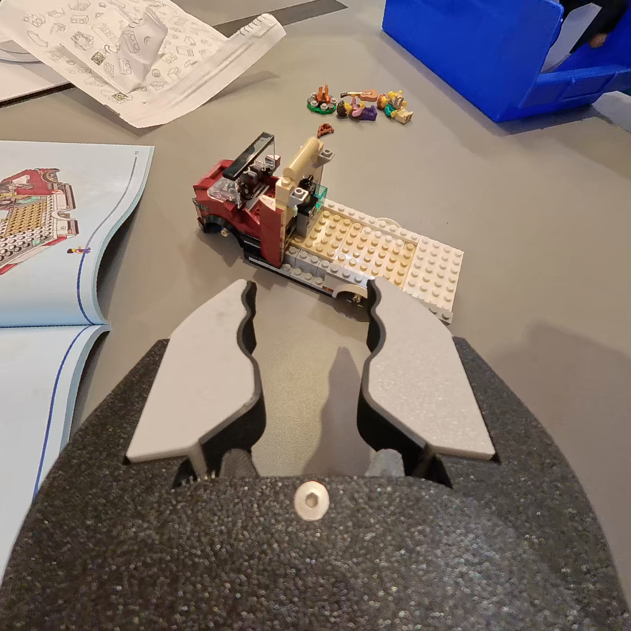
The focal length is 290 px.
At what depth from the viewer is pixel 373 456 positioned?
0.16 metres

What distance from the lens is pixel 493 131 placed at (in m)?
0.33

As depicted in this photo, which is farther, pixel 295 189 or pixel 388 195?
pixel 388 195

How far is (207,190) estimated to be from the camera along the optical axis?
17.7 centimetres

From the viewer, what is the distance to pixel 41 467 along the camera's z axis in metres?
0.13

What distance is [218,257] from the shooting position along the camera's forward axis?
207 mm

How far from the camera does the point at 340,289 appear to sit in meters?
0.19

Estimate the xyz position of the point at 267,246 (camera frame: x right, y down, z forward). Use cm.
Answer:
(-3.1, -4.5, 18.6)

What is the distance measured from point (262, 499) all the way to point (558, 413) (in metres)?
0.21

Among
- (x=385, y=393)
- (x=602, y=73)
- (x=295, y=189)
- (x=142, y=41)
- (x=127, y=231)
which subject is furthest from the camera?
(x=602, y=73)

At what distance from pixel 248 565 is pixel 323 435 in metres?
0.12

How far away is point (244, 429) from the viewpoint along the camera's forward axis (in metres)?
0.07

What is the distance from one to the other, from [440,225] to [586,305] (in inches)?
4.86

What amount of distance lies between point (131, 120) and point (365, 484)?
13.32 inches

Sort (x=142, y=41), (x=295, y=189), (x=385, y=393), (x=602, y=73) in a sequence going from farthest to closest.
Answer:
(x=602, y=73), (x=142, y=41), (x=295, y=189), (x=385, y=393)

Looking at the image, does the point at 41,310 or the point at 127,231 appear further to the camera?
the point at 127,231

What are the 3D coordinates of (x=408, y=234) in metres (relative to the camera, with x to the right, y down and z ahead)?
(0.067, -0.059, 0.207)

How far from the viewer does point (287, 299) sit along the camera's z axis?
0.20 metres

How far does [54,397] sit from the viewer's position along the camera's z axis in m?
0.14

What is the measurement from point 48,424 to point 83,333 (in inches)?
1.79

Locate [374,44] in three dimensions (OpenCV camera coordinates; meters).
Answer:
(0.085, -0.393, 0.404)

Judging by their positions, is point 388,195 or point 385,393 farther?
point 388,195

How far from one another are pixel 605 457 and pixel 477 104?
0.38 metres
